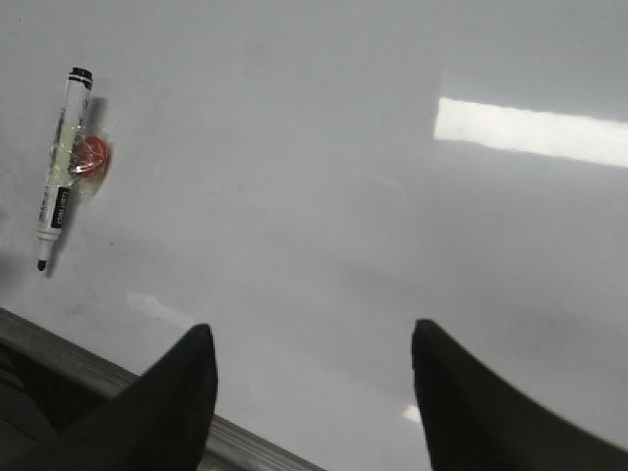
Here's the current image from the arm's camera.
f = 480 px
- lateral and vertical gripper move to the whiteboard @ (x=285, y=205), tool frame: 0.019 metres to the left, 0.024 metres down
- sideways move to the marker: 0.180 metres to the left
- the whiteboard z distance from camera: 0.305 metres
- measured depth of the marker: 0.337 metres
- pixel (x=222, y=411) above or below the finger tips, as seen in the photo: below
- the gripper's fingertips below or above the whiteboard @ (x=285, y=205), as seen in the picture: below
